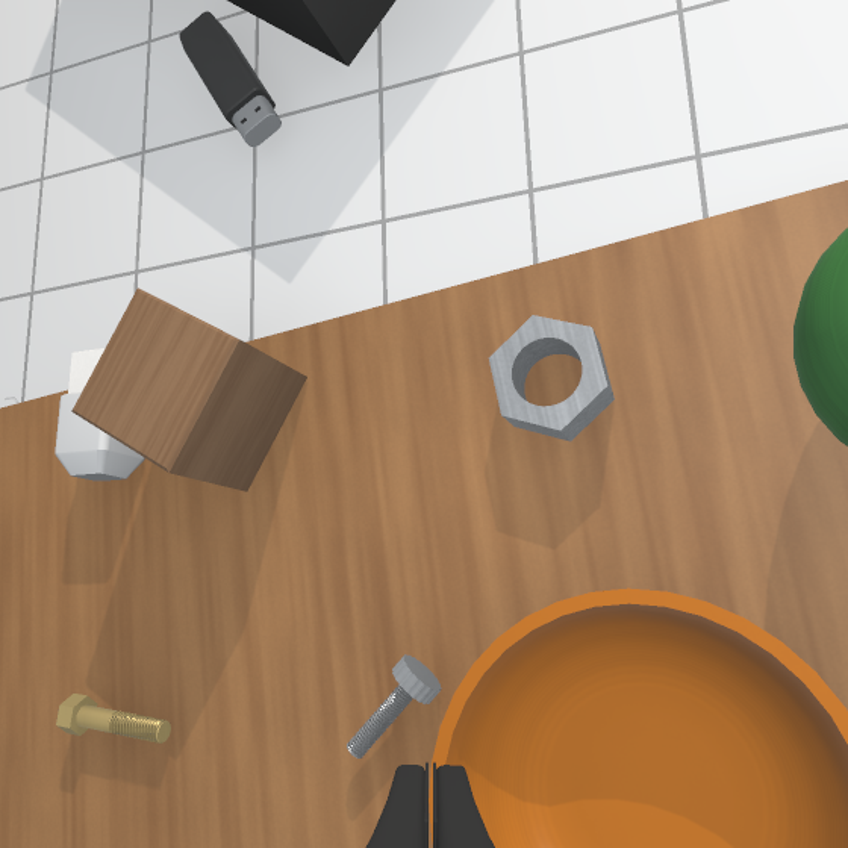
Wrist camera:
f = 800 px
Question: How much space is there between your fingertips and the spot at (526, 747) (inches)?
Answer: 1.4 inches

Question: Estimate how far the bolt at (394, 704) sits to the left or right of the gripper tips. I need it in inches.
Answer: left by 0.3 inches

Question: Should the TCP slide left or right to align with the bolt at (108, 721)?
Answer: left

